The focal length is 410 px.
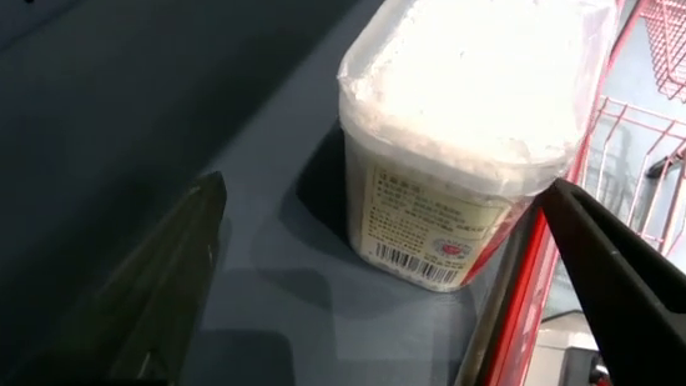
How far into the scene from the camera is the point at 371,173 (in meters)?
0.116

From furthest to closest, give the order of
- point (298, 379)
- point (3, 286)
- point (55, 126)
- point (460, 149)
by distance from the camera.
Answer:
point (55, 126), point (3, 286), point (298, 379), point (460, 149)

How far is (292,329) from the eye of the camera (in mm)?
156

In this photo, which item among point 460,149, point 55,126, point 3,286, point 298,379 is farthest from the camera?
point 55,126

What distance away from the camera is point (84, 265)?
17.7 cm

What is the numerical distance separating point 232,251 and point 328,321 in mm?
53

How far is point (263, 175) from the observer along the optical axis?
200 mm

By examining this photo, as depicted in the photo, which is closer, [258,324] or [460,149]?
[460,149]

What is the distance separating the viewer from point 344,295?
16.3 centimetres

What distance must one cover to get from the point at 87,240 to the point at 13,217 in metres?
0.041

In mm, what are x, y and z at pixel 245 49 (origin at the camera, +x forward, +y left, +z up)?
(251, 58, 86)

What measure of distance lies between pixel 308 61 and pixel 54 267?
161 millimetres

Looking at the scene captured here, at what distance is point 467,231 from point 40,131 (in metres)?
0.225

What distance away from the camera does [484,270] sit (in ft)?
0.556

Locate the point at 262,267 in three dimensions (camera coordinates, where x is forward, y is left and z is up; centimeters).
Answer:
(17.3, 3.3, -3.2)

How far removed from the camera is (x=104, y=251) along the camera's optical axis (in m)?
0.181

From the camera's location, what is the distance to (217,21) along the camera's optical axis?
268 mm

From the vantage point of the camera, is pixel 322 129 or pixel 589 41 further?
pixel 322 129

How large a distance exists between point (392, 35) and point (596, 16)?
0.064m

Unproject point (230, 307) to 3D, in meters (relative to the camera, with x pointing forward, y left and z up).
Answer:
(0.163, 0.044, -0.046)

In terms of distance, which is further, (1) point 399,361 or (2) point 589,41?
(1) point 399,361

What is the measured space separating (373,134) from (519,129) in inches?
1.44

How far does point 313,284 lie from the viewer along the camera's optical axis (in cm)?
16.7
